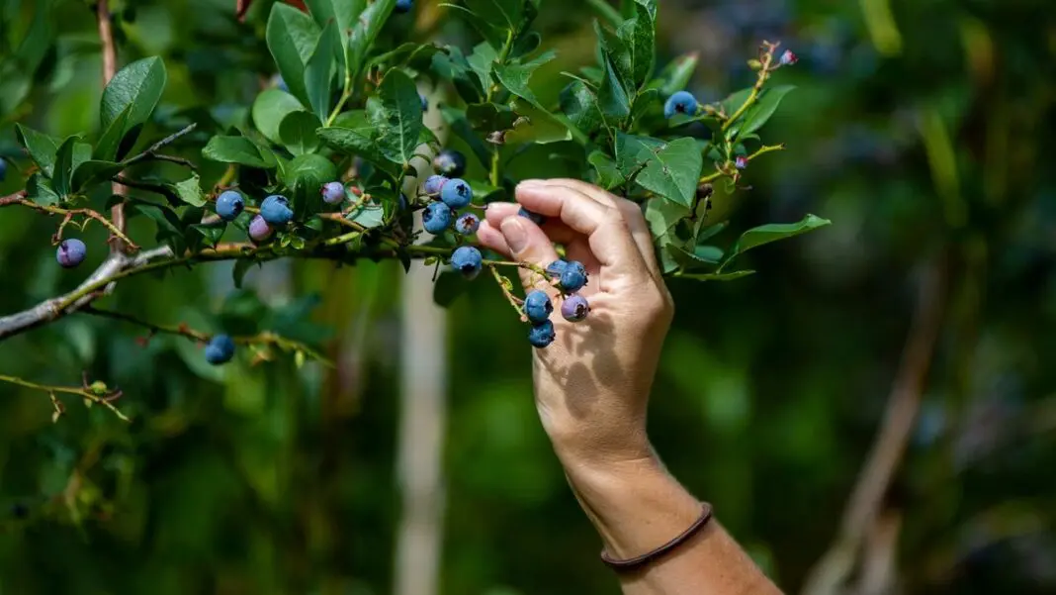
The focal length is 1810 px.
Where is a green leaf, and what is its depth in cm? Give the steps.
Position in the image: (772, 235)
Edge pixels: (719, 267), (827, 219)
Size in pixels = √((827 − 719)² + (267 − 219)²) = 118 px
Physical size ≈ 5.5 cm
Depth = focal length × physical size / size in pixels = 1810 × 5.5 / 118 = 84.4 cm
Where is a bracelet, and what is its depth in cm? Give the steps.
Position in the image: (662, 548)
Edge pixels: (615, 568), (711, 519)
Size in pixels = √((711 − 615)² + (568 − 519)²) = 108 px
Physical size ≈ 5.6 cm
Depth = focal length × physical size / size in pixels = 1810 × 5.6 / 108 = 93.9 cm
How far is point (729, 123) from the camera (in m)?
0.874
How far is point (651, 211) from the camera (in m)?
0.913
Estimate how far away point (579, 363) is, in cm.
91.0
